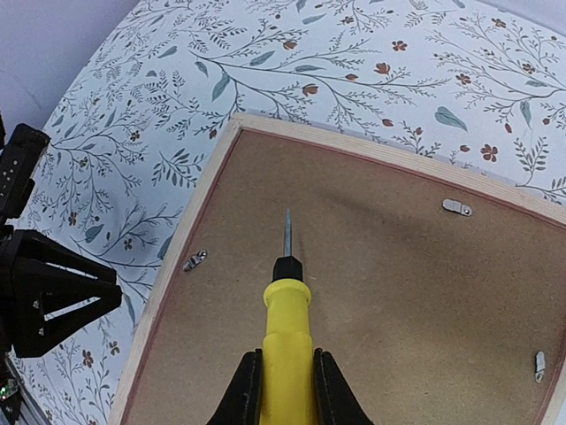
The yellow-handled screwdriver seen at <287, 328> is at a depth of 9.4 centimetres.
The yellow-handled screwdriver seen at <287, 328> lies at a distance from pixel <261, 211> of about 14.0 centimetres.
The distance of pixel <52, 262> from pixel <28, 288> is about 4.9 centimetres.
distance from pixel <434, 178> to pixel <227, 165> is roughly 16.4 centimetres
The estimated depth of pixel <52, 262> from the camera is 17.6 centimetres.
In this image, the depth of pixel <527, 116> is roughly 20.7 centimetres.
